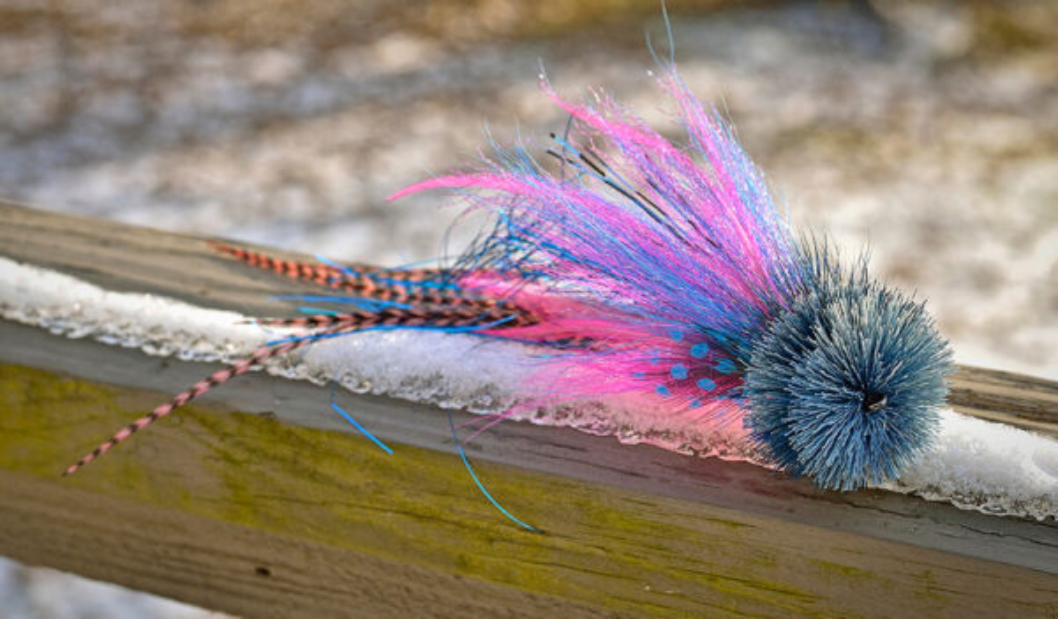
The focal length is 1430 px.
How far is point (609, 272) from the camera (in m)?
0.32
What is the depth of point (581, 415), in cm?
31.8
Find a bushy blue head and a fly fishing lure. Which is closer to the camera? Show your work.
Bushy blue head: pixel (847, 380), depth ≈ 28.3 cm
Fly fishing lure: pixel (660, 298), depth ≈ 31.3 cm
Depths: 28.3 < 31.3
Closer: bushy blue head
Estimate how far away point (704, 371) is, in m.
0.31
